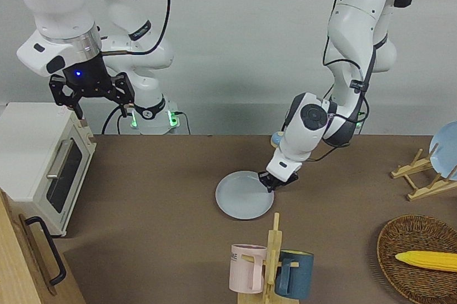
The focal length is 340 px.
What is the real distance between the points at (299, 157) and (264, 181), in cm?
17.2
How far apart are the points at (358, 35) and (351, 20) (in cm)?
3.8
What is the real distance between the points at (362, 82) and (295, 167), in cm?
27.0
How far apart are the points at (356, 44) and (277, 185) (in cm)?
44.4
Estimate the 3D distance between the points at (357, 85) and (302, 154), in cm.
22.0
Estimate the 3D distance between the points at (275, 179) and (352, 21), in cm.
45.0
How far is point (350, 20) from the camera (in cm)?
79.6
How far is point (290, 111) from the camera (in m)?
0.868
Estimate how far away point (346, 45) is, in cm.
82.3
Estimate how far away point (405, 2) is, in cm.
85.9
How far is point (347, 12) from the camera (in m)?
0.795
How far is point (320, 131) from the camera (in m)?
0.807
